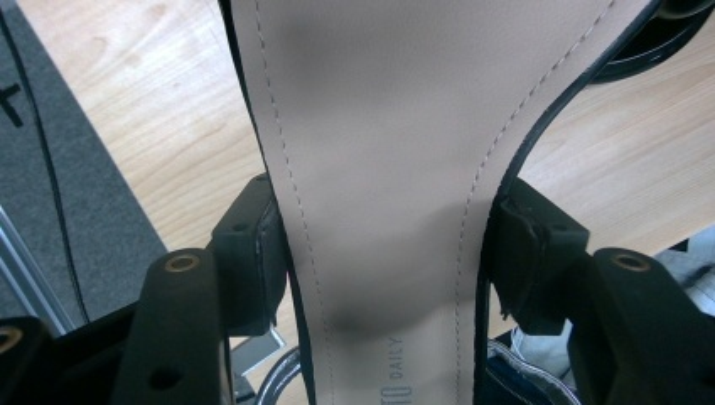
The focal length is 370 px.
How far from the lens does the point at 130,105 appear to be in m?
0.271

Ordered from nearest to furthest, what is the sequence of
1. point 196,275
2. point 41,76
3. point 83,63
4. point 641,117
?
point 196,275 → point 83,63 → point 641,117 → point 41,76

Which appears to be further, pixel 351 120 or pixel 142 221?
pixel 142 221

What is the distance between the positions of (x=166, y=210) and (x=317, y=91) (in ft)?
0.833

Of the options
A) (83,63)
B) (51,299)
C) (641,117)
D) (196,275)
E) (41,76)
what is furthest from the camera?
(51,299)

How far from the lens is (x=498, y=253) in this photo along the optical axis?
84 millimetres

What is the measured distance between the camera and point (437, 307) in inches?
3.58

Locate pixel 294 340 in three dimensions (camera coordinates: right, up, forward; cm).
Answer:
(-5.3, -11.4, 30.3)

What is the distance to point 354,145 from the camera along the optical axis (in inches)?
3.02

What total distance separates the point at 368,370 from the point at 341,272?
3.3 cm

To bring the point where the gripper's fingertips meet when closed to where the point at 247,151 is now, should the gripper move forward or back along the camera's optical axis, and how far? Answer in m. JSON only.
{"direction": "forward", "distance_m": 0.169}

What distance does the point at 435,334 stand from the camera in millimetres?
94

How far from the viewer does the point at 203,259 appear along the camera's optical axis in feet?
0.233

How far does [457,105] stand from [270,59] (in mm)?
38

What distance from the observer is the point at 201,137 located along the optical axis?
27.7 cm

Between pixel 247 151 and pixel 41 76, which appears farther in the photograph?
pixel 41 76

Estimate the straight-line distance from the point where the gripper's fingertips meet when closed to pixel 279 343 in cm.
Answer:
23.4

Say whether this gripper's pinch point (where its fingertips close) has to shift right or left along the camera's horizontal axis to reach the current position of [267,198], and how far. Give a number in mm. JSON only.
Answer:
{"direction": "left", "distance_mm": 31}

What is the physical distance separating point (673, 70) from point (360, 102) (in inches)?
13.57

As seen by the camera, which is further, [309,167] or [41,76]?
[41,76]

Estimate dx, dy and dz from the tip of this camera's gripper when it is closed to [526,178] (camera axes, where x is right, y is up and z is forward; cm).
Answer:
(12.7, 2.2, 18.5)

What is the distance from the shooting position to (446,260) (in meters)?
0.086

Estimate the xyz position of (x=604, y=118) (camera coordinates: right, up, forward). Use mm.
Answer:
(199, 68, 293)

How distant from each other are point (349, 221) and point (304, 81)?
0.103 feet

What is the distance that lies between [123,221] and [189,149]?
79.1cm

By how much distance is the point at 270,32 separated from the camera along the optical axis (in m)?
0.068

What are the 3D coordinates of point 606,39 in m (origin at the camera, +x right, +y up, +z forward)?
(0.044, 0.029, 0.064)
